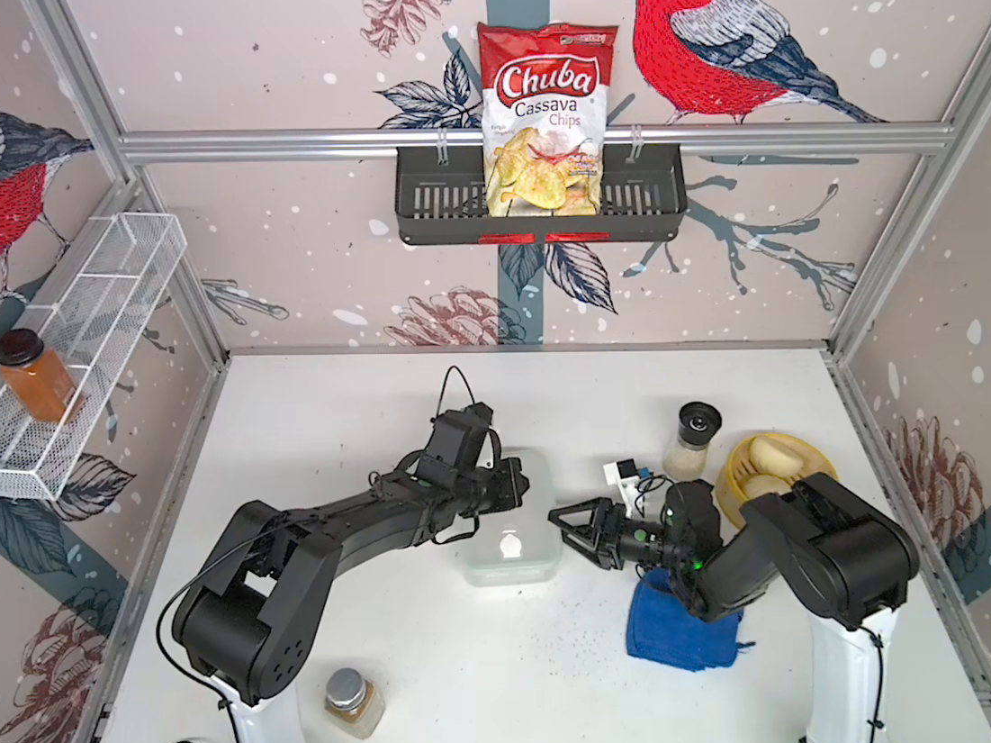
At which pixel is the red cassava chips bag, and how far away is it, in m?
(544, 87), 0.864 m
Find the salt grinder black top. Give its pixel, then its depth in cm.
(699, 422), 97.7 cm
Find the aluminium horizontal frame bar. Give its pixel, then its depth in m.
(154, 144), 0.956 m
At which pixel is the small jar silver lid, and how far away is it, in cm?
(346, 689), 74.0 cm
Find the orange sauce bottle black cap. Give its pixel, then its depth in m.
(34, 377), 0.673 m
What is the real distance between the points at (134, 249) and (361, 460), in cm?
45.6
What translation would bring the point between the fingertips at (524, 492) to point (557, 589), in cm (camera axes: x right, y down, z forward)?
4.7, 13.6, -1.6
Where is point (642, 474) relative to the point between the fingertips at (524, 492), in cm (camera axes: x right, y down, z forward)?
16.7, -2.8, -1.8
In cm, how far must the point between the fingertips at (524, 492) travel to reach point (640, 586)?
20.8
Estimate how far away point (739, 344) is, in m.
1.275
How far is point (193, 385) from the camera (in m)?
1.222
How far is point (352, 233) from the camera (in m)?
1.101
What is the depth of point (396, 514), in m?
0.637
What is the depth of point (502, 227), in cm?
94.7
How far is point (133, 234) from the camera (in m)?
0.940
